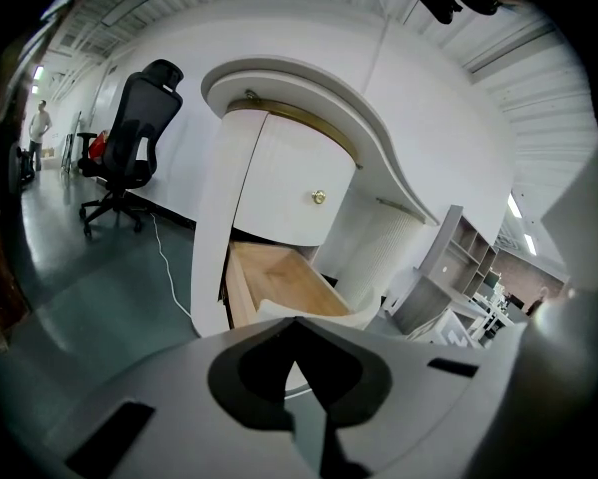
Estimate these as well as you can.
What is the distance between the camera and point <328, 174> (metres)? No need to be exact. The depth is 0.28 metres.
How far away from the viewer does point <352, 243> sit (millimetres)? Close to 1028 millimetres.
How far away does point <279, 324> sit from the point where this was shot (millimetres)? 93 millimetres, roughly.
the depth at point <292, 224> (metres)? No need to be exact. About 0.29 metres from the camera.
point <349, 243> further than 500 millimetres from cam yes
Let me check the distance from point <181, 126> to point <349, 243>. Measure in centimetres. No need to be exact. About 158 centimetres, straight-line.
